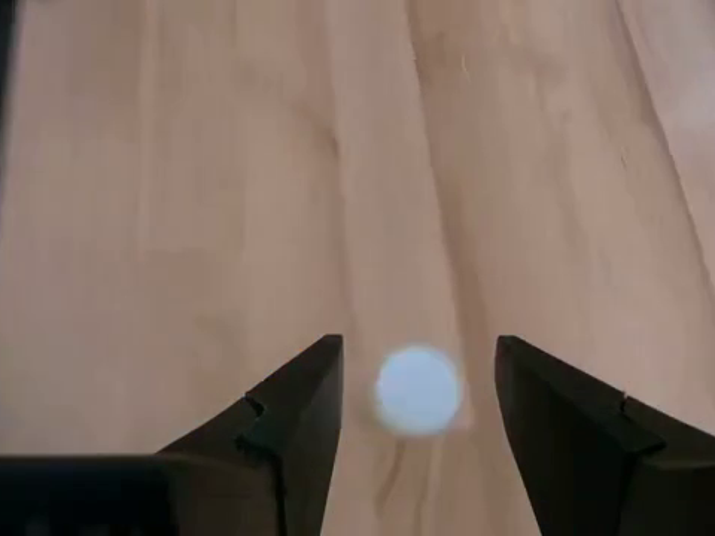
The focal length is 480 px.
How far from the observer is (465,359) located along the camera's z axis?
21.8 centimetres

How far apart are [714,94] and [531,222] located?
0.527 ft

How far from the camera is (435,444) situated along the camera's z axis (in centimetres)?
20.5

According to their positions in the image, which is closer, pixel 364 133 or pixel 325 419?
pixel 325 419

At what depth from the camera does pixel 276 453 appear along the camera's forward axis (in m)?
0.059

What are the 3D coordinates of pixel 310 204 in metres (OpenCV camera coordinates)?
(-0.022, -0.031, 0.235)

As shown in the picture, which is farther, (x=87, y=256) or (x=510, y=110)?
(x=510, y=110)

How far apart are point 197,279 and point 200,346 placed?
0.030 m

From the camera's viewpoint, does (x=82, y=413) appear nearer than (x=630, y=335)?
Yes

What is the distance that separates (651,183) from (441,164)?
120mm

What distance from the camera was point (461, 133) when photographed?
0.844ft

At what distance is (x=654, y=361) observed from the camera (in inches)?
8.90

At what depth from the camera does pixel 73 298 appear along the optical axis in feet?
0.691

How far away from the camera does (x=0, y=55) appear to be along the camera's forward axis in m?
0.247

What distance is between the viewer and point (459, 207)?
0.242m

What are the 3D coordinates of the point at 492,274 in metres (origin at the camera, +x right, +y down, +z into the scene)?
(0.066, 0.003, 0.232)

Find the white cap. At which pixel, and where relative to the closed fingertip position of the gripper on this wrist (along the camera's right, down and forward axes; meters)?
[420, 389], offset (0.004, 0.019, 0.040)

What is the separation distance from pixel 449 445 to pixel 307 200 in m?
0.130
